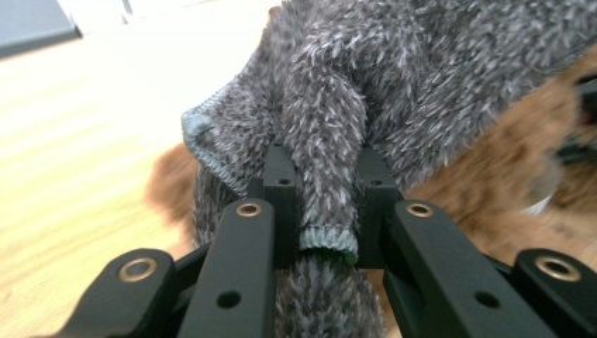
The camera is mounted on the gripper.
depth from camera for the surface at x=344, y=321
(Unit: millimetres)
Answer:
81 millimetres
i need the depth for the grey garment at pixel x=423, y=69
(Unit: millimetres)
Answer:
111 millimetres
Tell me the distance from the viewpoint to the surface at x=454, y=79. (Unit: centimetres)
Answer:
10.7 centimetres
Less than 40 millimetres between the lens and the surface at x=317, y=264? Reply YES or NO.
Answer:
NO
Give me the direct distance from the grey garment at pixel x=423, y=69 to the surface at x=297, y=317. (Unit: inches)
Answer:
3.7 inches
